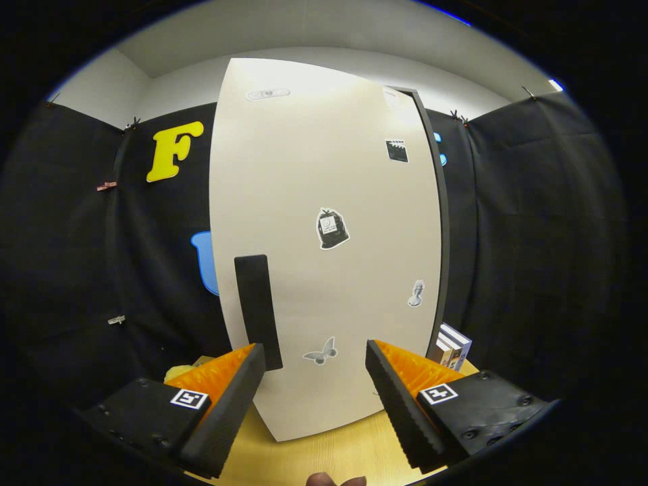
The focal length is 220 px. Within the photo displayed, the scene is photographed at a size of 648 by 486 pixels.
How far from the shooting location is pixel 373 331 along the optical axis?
308 millimetres

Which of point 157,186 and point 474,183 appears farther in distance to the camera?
point 474,183

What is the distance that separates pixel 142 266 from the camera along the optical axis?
0.688 meters

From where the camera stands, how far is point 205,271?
0.738 meters

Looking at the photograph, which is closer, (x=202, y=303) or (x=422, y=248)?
(x=422, y=248)

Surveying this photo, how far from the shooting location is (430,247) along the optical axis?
342 mm

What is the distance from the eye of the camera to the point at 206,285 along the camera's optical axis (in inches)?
28.99

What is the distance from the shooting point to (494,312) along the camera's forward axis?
837mm

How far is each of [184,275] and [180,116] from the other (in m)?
0.840

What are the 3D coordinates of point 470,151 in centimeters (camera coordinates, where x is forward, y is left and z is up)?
(94.5, -82.9, 59.9)

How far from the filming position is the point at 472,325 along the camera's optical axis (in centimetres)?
96.7

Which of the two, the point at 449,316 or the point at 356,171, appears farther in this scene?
the point at 449,316

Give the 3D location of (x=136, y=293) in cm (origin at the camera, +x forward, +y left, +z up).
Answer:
(67.4, 80.9, -24.0)

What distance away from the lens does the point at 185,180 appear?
0.725 m

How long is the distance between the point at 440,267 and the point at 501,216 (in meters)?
0.844

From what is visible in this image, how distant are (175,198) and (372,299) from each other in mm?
834

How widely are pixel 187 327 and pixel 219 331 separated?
0.146 meters

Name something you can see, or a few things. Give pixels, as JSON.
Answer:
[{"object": "dark handle", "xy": [258, 311]}, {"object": "closed shoe cabinet door", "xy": [328, 256]}]
